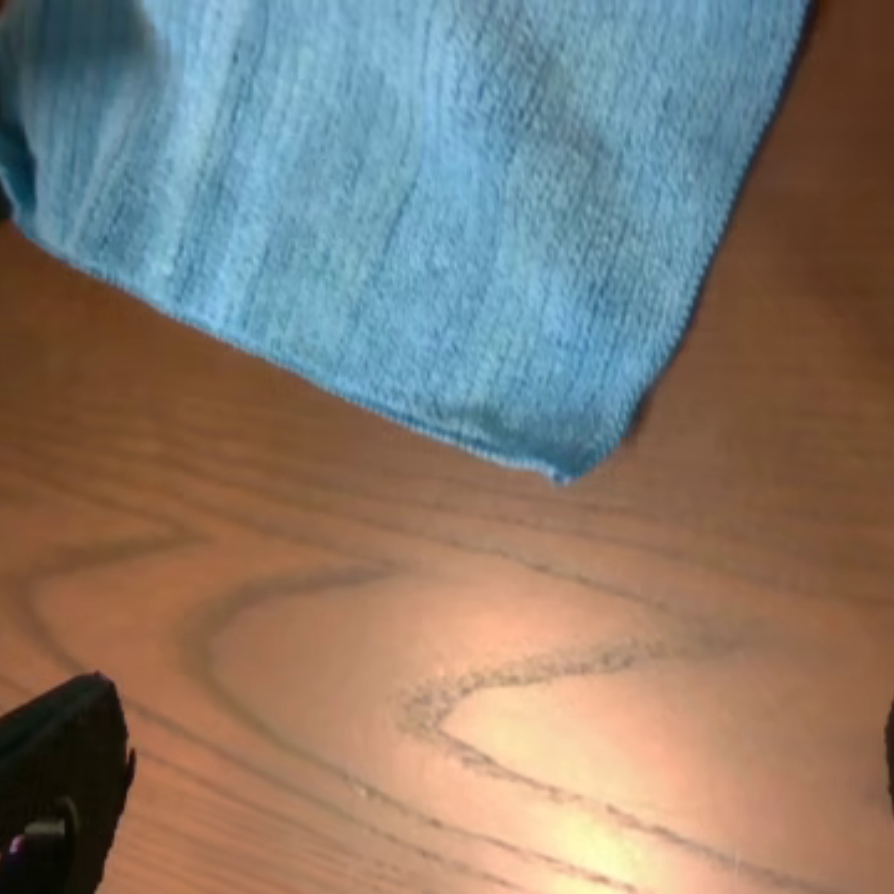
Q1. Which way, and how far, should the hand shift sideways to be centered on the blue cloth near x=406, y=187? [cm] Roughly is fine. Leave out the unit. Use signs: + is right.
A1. -3

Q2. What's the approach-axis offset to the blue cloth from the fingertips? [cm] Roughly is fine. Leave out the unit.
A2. 20

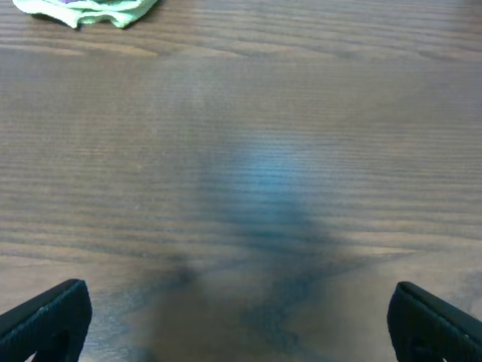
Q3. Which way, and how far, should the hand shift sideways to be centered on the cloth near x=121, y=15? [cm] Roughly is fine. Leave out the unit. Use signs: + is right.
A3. -10

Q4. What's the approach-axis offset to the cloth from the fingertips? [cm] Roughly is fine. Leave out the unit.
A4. 25

